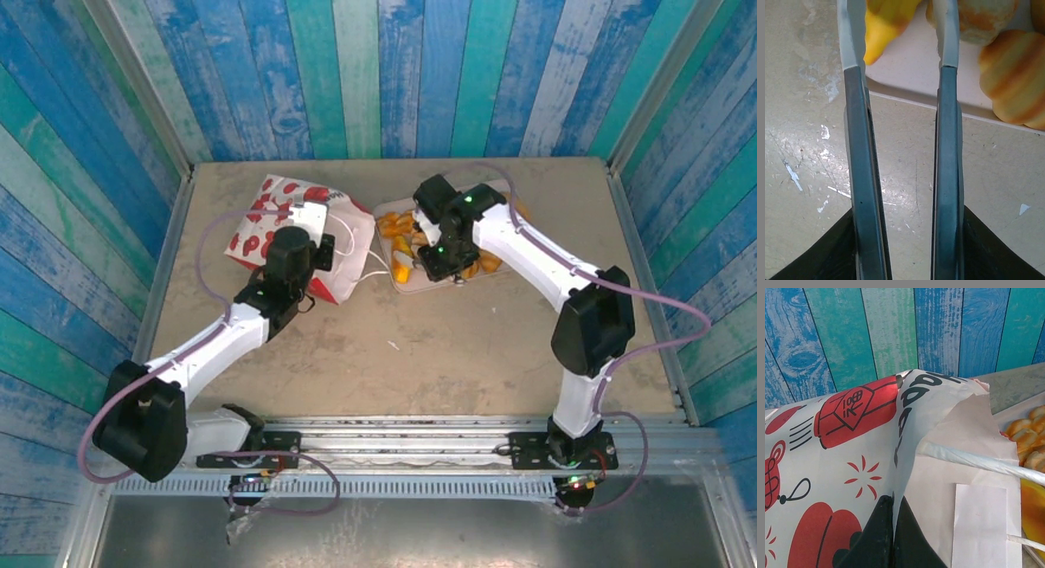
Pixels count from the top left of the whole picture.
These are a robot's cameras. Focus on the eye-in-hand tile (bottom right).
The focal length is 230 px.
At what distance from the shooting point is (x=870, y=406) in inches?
5.20

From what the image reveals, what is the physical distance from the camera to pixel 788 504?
0.134m

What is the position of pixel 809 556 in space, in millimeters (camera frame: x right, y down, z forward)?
(-50, 68, 116)

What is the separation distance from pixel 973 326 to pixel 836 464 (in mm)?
459

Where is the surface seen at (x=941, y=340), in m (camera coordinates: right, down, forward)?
(0.078, -0.185, 0.484)

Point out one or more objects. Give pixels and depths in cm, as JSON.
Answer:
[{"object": "red-and-white paper bag", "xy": [848, 463], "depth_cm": 13.0}]

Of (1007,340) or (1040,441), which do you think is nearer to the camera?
(1040,441)

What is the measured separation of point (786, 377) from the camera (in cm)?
45.7

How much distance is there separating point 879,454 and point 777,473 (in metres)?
0.076

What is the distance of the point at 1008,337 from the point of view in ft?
1.692

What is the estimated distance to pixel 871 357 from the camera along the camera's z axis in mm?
473

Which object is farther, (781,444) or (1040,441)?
(1040,441)

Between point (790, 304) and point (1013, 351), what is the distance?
1.567 feet

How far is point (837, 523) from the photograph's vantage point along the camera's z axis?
0.117 m

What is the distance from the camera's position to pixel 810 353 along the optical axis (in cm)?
43.9

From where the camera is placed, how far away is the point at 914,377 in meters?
0.121

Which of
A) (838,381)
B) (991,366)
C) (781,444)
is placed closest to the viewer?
(781,444)

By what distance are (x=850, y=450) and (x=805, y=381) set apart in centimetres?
40.0
